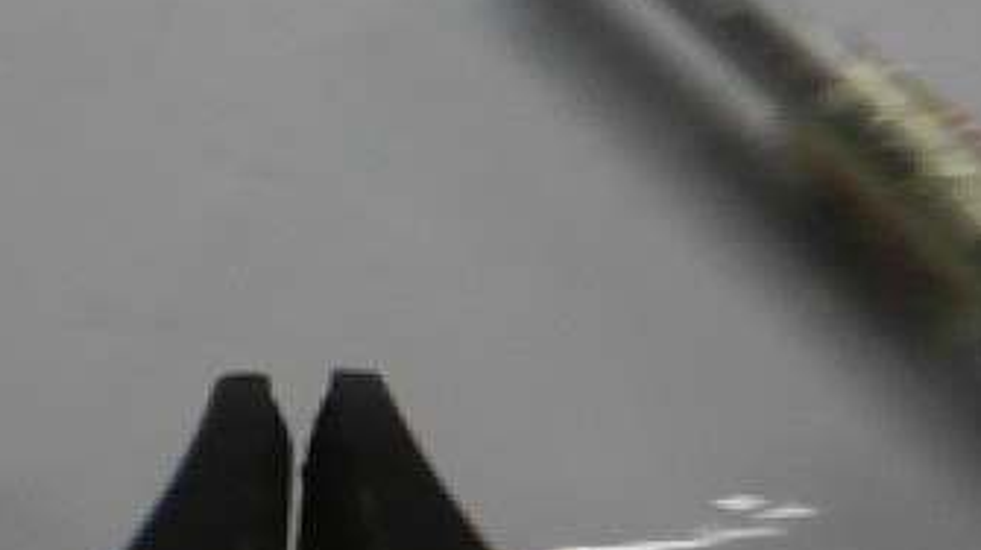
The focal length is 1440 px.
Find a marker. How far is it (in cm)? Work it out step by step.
Pixel: (929, 185)
Edges: (855, 227), (953, 103)
Apparent size = √((953 - 855)² + (227 - 103)²) = 158 px
Actual size ≈ 2.5 cm
Depth = focal length · actual size / apparent size = 1440 · 2.5 / 158 = 22.8 cm
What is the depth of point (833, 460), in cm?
22.1
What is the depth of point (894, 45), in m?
0.24
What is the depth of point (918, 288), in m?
0.23
